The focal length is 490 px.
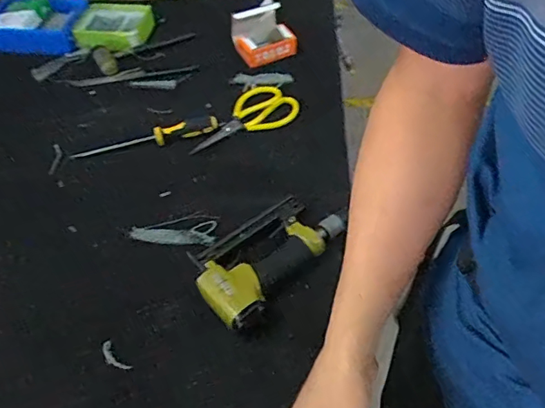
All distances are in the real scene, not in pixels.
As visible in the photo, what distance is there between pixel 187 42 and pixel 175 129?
364mm

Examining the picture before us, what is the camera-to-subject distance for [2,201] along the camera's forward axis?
71.9cm

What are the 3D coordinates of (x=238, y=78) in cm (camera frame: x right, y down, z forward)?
(-6.3, -23.5, 91.0)

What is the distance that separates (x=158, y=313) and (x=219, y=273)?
0.302ft

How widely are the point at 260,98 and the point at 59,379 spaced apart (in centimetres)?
55.7

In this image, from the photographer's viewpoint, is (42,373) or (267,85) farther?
(267,85)

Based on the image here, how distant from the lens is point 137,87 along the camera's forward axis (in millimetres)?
931

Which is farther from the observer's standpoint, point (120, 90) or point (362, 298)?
point (120, 90)

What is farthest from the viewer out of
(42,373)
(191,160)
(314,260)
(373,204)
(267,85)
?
(267,85)

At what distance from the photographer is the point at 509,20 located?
24.3cm

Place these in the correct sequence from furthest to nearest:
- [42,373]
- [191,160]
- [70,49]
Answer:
[70,49] → [191,160] → [42,373]

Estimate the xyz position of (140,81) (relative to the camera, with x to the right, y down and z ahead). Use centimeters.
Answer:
(-25.4, -23.6, 93.9)

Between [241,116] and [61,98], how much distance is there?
0.358 meters

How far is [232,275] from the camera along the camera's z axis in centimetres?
62.6

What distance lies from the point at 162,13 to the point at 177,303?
758 millimetres

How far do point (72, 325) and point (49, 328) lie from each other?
26 mm

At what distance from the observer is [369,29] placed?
1.190 meters

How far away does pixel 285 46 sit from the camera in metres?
0.955

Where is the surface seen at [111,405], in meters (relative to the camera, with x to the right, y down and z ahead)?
(-0.187, 0.235, 0.567)

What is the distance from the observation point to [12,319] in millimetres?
590

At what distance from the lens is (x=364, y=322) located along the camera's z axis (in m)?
0.419

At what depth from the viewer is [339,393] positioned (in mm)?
418

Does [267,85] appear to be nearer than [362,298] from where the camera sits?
No
